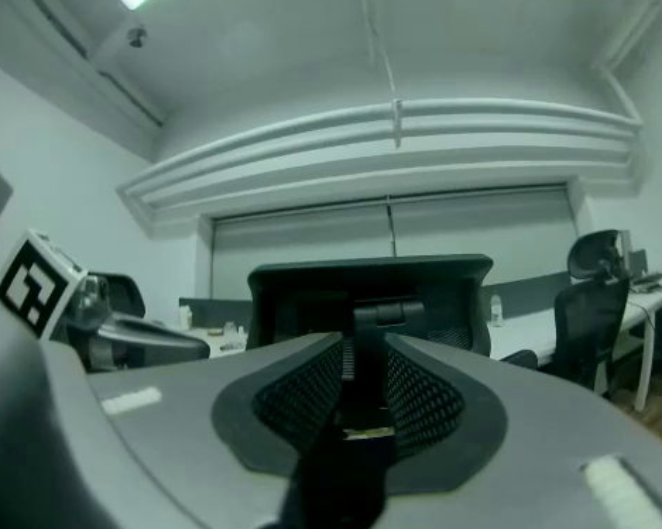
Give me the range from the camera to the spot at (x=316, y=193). Estimated at 159.5 centimetres.
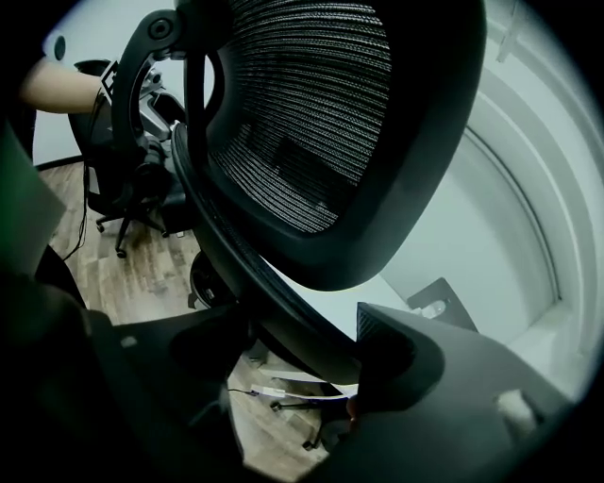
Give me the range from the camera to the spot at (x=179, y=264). Estimated at 83.7 centimetres.
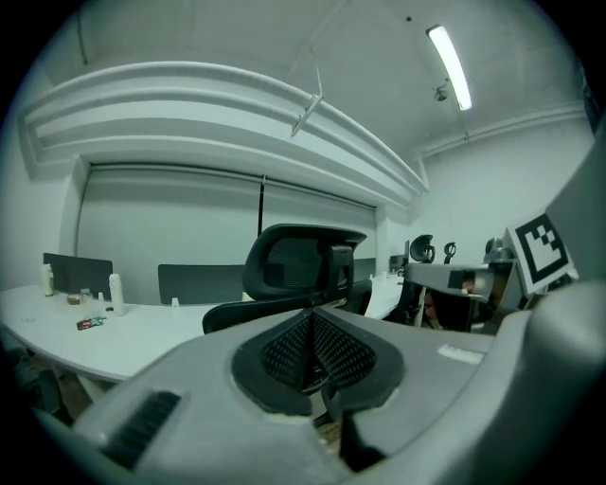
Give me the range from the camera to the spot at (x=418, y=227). Estimated at 218.0 centimetres.
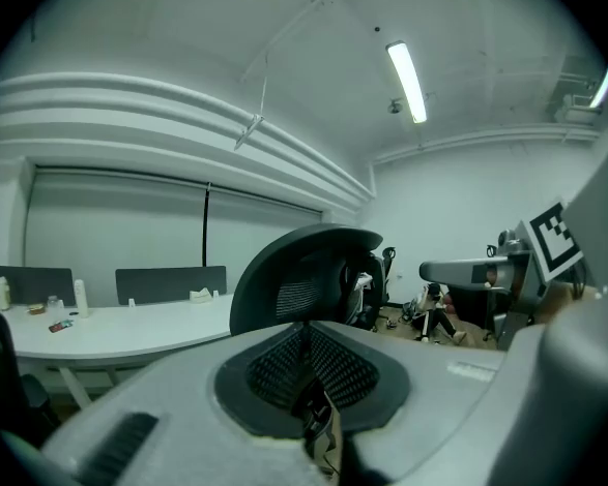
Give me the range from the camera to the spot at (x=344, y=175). Estimated at 172.0 centimetres.
